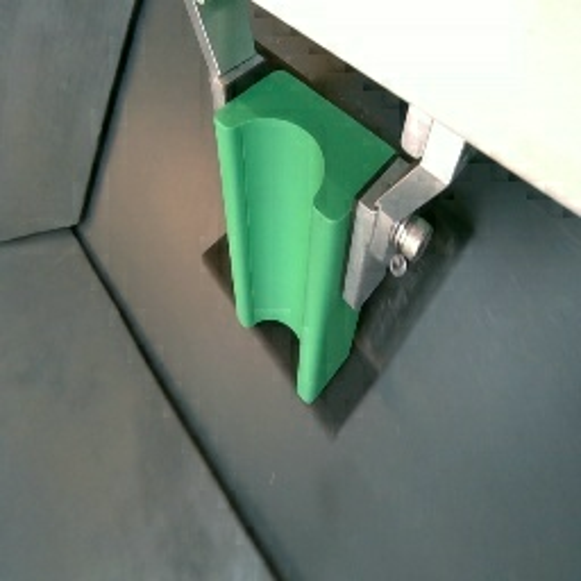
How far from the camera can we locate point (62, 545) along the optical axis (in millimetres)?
269

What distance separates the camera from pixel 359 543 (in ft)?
0.761

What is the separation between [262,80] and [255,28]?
11.5cm

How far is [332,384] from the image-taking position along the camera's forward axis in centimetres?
20.3

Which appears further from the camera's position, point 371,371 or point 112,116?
point 112,116

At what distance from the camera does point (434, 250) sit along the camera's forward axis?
0.185m

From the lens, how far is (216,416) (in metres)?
0.290

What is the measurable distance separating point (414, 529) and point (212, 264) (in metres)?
0.175

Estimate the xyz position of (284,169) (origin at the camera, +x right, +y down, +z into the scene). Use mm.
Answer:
(0, -38, 147)

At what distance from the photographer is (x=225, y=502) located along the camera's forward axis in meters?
0.278

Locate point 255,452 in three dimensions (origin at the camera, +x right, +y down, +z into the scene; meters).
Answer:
(-0.022, 0.094, 0.272)

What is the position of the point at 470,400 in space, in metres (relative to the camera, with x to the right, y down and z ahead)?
(0.100, 0.044, 0.189)

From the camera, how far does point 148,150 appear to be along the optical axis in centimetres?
30.4

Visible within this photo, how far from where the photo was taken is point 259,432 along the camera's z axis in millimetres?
268

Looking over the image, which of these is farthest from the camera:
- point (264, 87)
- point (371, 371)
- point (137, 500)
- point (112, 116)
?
point (112, 116)

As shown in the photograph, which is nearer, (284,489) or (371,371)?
(371,371)

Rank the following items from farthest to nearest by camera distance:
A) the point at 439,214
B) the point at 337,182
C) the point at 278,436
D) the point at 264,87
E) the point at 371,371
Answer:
the point at 278,436, the point at 371,371, the point at 439,214, the point at 264,87, the point at 337,182

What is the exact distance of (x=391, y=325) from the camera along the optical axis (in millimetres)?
202

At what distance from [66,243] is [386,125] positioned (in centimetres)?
33.1

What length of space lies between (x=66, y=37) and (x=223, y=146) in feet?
0.811

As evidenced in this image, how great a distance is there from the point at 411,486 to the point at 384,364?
5.9 cm

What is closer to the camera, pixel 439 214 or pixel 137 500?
pixel 439 214

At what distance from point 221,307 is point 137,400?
10.6 centimetres
